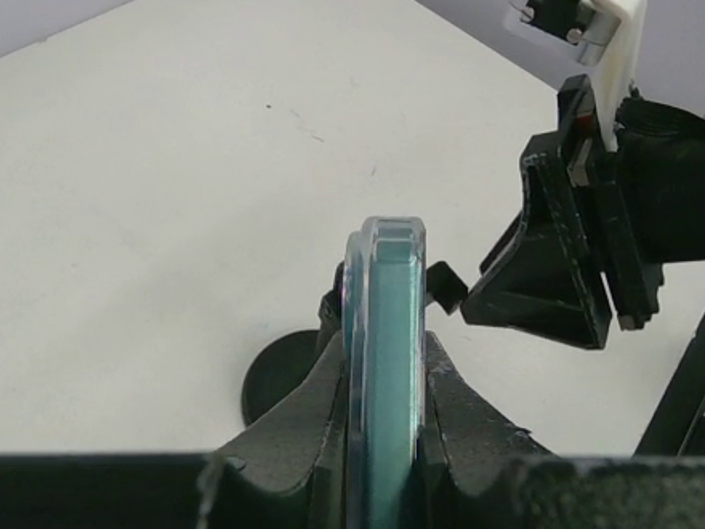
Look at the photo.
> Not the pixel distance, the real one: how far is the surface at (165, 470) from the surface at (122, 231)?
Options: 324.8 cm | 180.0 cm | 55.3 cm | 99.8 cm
55.3 cm
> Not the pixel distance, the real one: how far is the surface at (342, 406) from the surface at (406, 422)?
1.1 cm.
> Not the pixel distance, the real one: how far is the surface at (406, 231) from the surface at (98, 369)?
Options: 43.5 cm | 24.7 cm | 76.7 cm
43.5 cm
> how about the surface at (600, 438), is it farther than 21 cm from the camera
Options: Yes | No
Yes
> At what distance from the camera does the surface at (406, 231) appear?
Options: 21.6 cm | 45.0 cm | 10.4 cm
10.4 cm
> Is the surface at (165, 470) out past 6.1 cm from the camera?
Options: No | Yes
No
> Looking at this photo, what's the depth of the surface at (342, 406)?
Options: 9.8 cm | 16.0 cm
9.8 cm
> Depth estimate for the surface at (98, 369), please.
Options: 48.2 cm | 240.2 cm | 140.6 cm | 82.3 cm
48.2 cm
